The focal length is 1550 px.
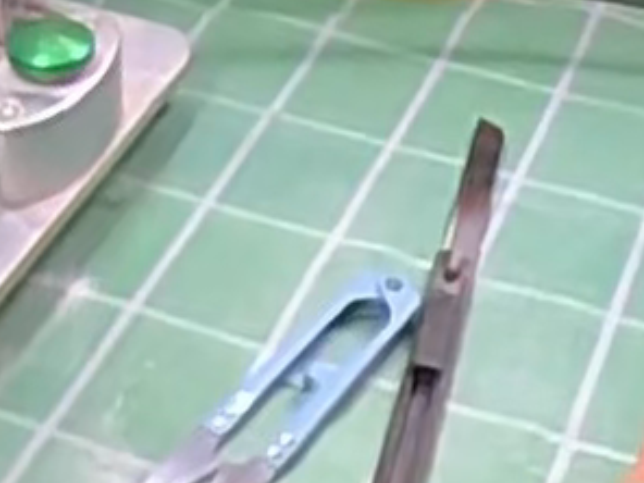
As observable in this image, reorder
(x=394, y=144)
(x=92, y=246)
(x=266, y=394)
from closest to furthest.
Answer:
(x=266, y=394)
(x=92, y=246)
(x=394, y=144)

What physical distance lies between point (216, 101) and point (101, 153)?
0.247 ft

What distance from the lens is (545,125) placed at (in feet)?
1.545

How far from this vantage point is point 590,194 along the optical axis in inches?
17.64

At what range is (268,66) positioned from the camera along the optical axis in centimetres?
49.3

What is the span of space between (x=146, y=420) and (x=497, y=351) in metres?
0.091

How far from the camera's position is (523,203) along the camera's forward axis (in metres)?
0.441

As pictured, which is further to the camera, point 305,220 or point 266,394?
point 305,220

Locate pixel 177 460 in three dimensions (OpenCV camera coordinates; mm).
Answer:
(-34, 51, 359)

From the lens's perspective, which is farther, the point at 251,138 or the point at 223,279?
the point at 251,138

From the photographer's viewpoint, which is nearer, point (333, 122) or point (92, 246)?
point (92, 246)

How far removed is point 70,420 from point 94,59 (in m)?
0.097

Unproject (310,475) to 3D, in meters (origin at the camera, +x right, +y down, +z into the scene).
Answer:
(-0.003, 0.054, 0.357)

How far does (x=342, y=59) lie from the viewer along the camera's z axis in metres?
0.495

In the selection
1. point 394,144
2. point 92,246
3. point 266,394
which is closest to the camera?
point 266,394

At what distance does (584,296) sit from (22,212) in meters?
0.149

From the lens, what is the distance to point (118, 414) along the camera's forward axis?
37.3cm

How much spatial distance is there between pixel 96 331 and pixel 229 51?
0.135 metres

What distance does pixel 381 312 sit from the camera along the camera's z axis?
15.61 inches

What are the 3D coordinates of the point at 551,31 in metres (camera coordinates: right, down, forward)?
(0.073, -0.067, 0.508)

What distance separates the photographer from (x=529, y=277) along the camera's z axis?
0.416 m

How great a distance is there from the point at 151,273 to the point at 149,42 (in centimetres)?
8.1

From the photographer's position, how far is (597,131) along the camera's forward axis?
0.472 metres
